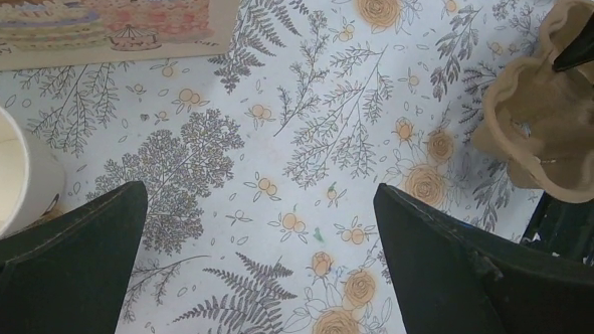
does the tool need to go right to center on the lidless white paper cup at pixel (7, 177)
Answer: no
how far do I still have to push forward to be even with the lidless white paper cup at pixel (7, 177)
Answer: 80 mm
